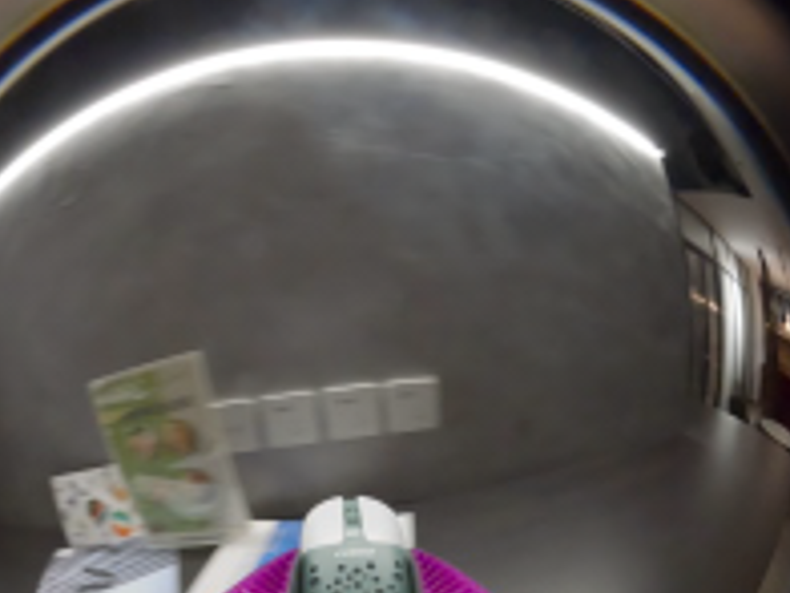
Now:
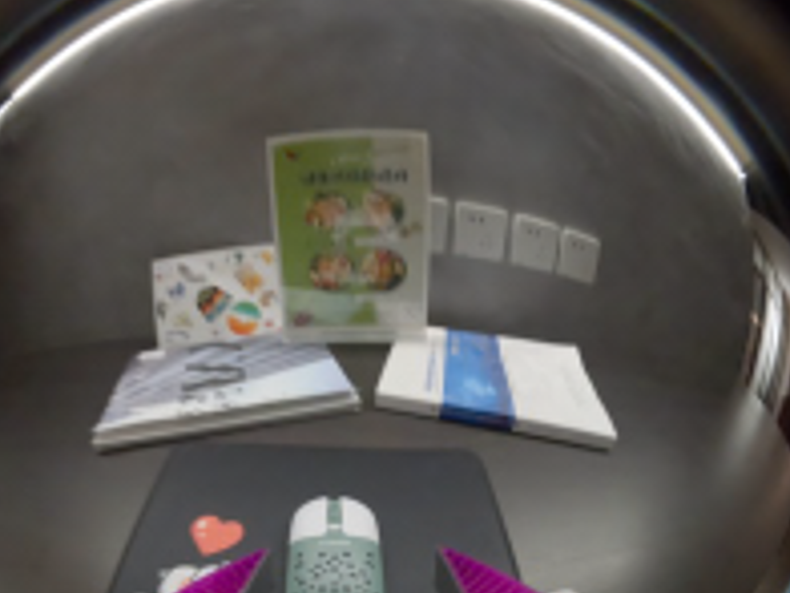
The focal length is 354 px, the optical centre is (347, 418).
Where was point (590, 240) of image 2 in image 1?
[425, 381]
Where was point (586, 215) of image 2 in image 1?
[412, 353]
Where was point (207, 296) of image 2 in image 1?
[93, 506]
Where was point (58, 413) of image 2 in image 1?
[13, 591]
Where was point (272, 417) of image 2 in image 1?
out of view
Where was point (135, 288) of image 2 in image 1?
[50, 490]
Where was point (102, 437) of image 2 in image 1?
out of view
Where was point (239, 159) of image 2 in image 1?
[88, 387]
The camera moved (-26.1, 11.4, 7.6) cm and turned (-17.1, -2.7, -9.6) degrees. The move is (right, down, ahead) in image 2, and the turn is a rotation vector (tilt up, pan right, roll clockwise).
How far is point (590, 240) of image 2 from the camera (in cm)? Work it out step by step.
In image 1: (425, 381)
Lens distortion: too large to triangulate
Depth ≈ 45.3 cm
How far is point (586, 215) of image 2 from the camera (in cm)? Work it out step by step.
In image 1: (412, 353)
Lens distortion: too large to triangulate
Depth ≈ 43.2 cm
